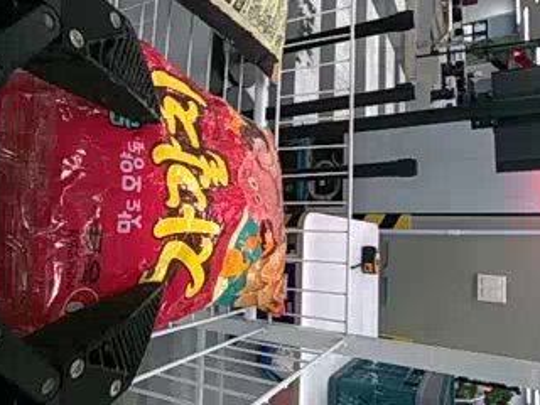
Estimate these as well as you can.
The distance between the camera and the surface at <471, 294> comes out to 5.3 ft.
The distance between the camera and the surface at <102, 137> comes out to 0.6 ft.
The distance between the camera and the surface at <206, 108> comes out to 0.8 ft.
The distance between the camera and the surface at <176, 120> comes out to 0.7 ft.
The distance between the camera and the surface at <483, 338> comes out to 5.1 ft.
The distance between the camera and the surface at <490, 329> comes out to 5.1 ft.
